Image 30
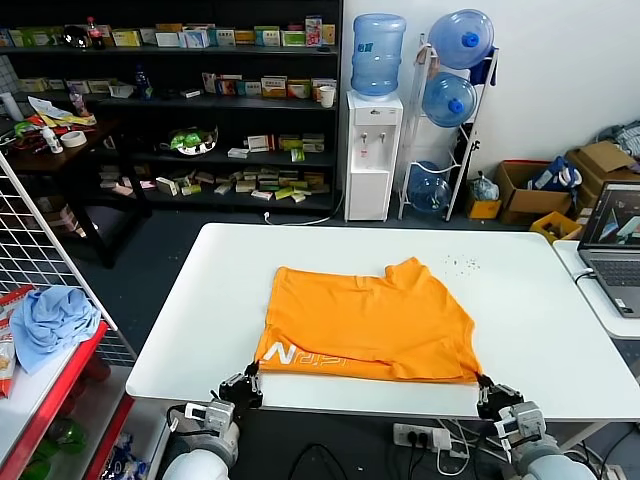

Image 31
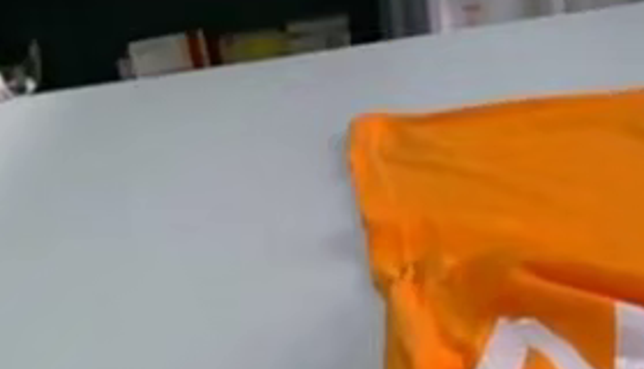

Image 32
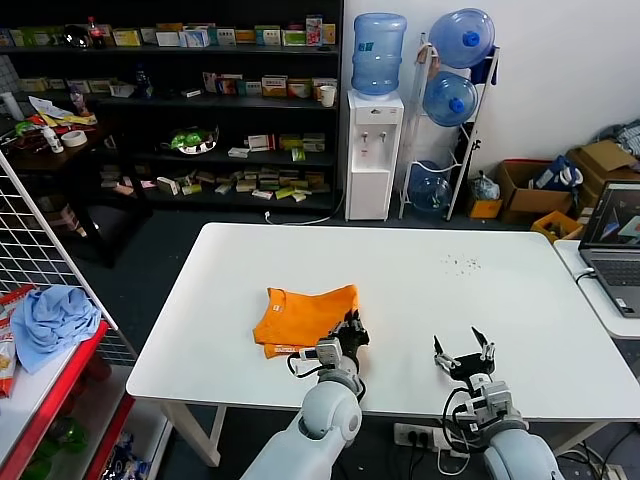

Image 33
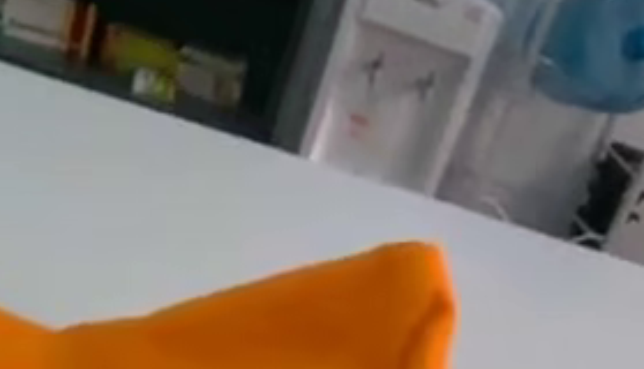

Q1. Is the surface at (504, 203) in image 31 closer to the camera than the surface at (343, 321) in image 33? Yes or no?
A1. no

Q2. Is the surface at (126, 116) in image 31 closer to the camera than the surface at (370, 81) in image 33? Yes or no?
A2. yes

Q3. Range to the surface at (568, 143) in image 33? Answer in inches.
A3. 77.2 inches

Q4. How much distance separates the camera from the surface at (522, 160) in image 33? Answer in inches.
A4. 78.2 inches

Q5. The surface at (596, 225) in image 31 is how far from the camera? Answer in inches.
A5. 13.8 inches

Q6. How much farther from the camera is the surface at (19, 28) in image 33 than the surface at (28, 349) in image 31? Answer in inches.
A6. 55.0 inches

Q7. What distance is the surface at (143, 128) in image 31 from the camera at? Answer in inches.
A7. 23.1 inches

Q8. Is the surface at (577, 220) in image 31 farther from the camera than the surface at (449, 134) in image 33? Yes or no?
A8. no

